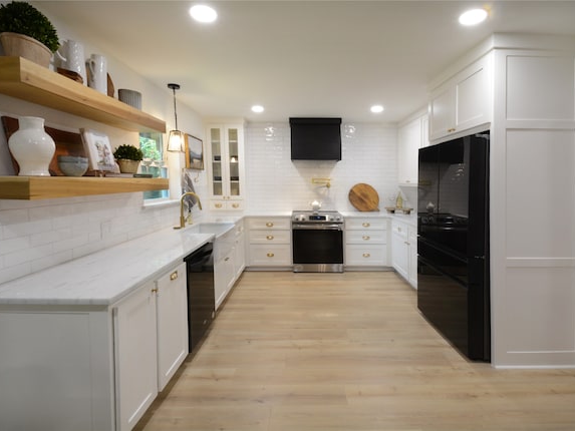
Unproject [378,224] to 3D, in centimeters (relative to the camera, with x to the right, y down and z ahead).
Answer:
(140, 13, 478)

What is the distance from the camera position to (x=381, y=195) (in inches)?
208

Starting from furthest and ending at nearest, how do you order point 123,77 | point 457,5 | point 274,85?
point 274,85 → point 123,77 → point 457,5

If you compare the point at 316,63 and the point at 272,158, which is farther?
the point at 272,158

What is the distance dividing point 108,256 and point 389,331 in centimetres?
238

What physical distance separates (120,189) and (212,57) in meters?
1.29

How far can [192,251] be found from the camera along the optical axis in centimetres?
235

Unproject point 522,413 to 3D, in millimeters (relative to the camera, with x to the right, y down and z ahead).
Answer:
(1364, 1150, 1783)

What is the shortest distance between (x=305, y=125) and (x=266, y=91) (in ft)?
4.85

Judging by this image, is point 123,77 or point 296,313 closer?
point 123,77

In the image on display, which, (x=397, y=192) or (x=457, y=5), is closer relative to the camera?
(x=457, y=5)

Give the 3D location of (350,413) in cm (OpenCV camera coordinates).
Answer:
(37, 115, 182)

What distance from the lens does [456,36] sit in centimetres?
217

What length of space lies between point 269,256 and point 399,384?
3042 millimetres

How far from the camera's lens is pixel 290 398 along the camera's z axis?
6.47ft

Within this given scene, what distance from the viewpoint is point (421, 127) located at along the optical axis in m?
4.16

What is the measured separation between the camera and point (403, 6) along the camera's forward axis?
181 centimetres

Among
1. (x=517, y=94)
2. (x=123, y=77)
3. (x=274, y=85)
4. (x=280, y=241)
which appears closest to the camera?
(x=517, y=94)

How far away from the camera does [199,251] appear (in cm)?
251

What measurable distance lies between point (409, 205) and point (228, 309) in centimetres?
338

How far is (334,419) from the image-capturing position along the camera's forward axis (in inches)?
69.9

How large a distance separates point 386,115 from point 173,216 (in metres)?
3.34

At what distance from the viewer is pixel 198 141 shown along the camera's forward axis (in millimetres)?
4503
